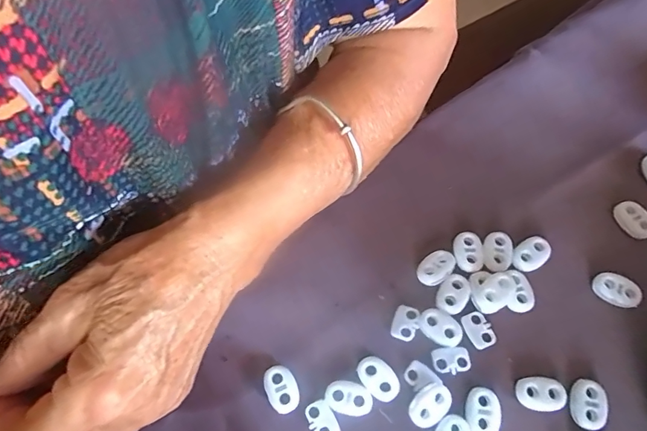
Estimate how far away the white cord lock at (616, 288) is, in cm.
22.3
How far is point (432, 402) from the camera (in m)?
0.202
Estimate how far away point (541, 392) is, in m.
0.203
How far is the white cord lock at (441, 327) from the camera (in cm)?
22.0
